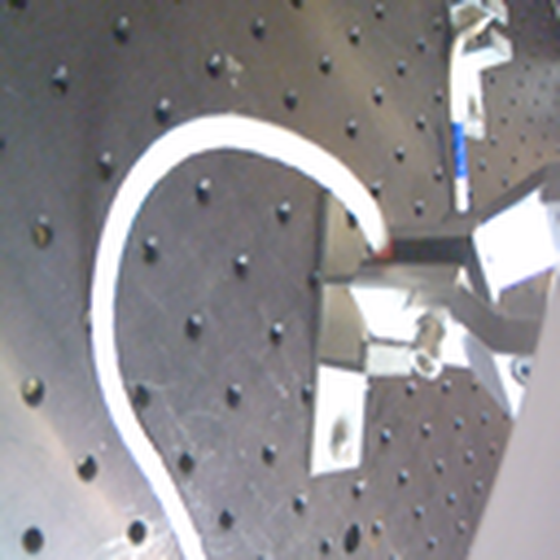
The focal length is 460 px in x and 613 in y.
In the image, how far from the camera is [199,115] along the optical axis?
15.1cm

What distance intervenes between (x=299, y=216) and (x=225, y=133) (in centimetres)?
6.2

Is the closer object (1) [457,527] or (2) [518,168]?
(1) [457,527]

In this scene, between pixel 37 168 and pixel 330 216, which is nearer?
pixel 37 168

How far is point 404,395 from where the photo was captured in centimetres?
21.8

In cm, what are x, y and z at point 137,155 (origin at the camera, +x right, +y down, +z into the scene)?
(-4.3, -2.9, 13.8)

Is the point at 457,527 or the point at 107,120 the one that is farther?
the point at 457,527

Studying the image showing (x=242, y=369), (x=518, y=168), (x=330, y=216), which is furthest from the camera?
(x=518, y=168)

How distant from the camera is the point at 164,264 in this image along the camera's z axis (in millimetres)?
144

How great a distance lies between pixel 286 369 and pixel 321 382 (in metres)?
0.016

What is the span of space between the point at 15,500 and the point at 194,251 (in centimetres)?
8.2

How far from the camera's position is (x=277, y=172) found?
17.1 cm

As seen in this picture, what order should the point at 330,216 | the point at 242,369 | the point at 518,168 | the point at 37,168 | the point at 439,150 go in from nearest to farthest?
the point at 37,168 → the point at 242,369 → the point at 330,216 → the point at 439,150 → the point at 518,168

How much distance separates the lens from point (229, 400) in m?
0.160

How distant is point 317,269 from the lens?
0.183m

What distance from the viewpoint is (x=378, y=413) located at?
0.206m

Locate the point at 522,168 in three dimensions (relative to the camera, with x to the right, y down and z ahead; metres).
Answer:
(0.187, -0.063, 0.311)

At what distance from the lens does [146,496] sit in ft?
0.454

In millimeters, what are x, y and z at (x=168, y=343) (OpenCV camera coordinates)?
(-34, 15, 144)

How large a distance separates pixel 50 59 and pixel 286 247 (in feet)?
0.319

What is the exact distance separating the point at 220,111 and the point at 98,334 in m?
0.072

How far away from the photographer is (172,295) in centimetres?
14.5

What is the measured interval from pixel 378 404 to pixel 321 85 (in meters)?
0.110
